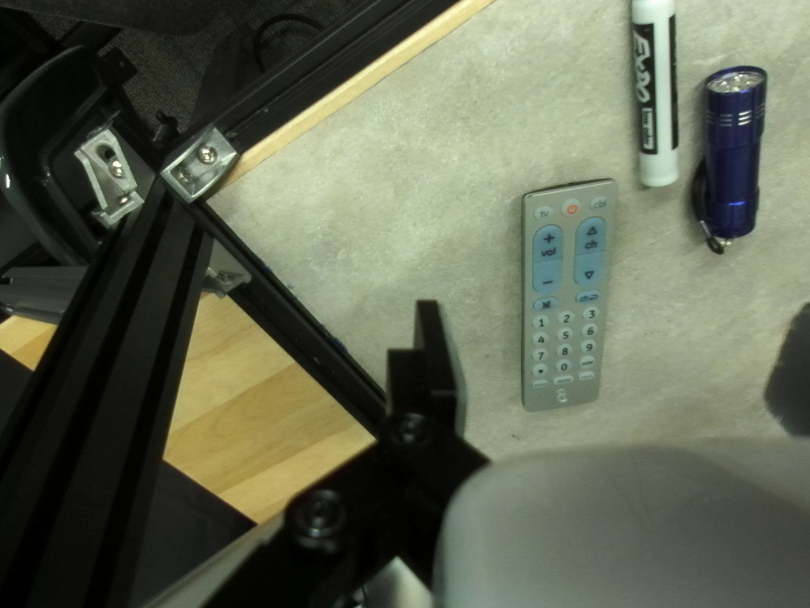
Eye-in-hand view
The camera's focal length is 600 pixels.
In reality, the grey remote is 0.05 metres wide.
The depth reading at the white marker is 0.28 metres.
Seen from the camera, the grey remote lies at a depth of 0.34 metres.
